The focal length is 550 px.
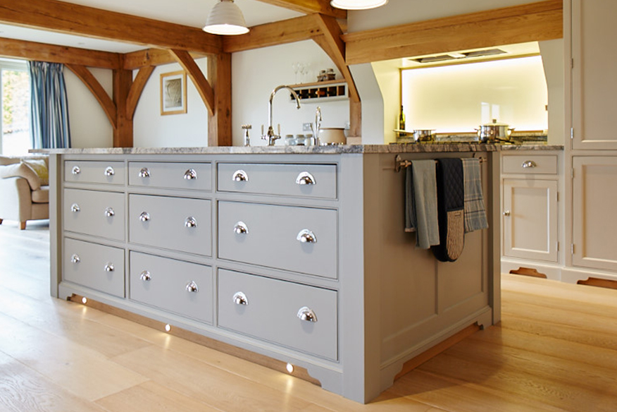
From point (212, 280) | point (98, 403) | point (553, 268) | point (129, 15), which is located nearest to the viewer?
point (98, 403)

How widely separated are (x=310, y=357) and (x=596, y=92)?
8.63 ft

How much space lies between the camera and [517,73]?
4.84 meters

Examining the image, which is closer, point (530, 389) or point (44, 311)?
point (530, 389)

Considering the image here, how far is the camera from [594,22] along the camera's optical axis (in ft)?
11.2

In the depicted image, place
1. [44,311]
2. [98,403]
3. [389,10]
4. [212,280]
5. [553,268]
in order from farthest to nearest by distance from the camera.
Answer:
[389,10] > [553,268] > [44,311] > [212,280] > [98,403]

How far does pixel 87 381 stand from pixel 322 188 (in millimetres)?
1162

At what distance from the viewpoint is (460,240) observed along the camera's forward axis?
234 centimetres

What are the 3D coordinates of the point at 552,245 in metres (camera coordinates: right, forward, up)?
(1.71, 3.78, -0.28)

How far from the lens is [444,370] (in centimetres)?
223

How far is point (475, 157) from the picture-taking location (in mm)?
2598

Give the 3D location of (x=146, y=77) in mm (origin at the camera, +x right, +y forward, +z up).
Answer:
(-2546, 8661, 2034)

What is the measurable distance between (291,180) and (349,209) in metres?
0.31

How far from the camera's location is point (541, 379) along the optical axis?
210 cm

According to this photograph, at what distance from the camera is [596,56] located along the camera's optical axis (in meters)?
3.43

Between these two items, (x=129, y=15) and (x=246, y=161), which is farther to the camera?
(x=129, y=15)

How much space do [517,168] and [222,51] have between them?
479 cm

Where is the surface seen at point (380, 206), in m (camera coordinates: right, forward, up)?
(0.27, 2.02, 0.00)

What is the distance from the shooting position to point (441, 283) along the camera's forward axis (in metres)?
2.42

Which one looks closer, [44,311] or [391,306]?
[391,306]

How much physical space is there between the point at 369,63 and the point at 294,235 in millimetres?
3653

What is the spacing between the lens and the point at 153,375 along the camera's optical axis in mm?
2220

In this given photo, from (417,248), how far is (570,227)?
1.90 meters
